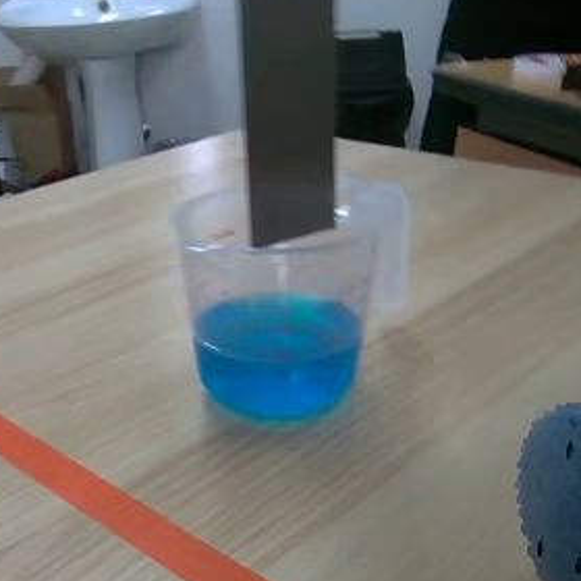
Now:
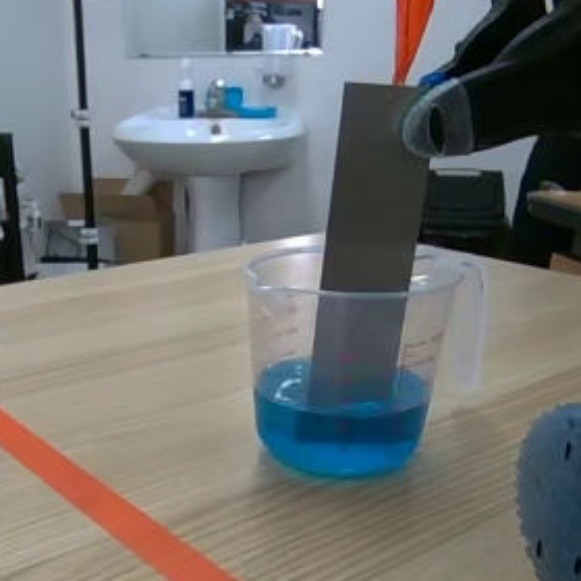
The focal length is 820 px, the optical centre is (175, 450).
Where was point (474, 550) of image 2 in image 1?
[417, 483]
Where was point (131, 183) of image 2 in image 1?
[20, 72]
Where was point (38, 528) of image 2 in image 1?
[2, 507]
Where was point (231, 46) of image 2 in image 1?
out of view
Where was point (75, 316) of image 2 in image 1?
out of view
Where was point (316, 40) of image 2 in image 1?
out of view
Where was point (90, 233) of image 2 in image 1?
out of view
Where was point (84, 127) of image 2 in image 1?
out of view
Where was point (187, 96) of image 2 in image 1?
out of view
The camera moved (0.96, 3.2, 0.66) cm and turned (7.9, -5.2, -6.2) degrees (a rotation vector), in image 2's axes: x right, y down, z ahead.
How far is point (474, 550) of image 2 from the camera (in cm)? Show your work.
In image 1: (417, 483)
Lens distortion: small
Without the rotation = (417, 483) rotated by (-7.9, 5.2, 6.2) degrees = (494, 632)
Disparity in y = 632 - 550 = 82 px
Pixels from centre = 632 - 450 = 182 px
Depth = (focal length * move down - pixels from centre * move ahead) / disparity = (820 * 3.2 - 182 * 0.66) / 82 = (2624 - 120.12) / 82 = 2503.88 / 82 = 30.5 cm
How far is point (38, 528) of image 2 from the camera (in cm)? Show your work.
In image 1: (2, 507)
Lens distortion: small
Without the rotation = (2, 507) rotated by (-7.9, 5.2, 6.2) degrees = (65, 605)
Disparity in y = 605 - 528 = 77 px
Pixels from centre = 605 - 450 = 155 px
Depth = (focal length * move down - pixels from centre * move ahead) / disparity = (820 * 3.2 - 155 * 0.66) / 77 = (2624 - 102.3) / 77 = 2521.7 / 77 = 32.7 cm
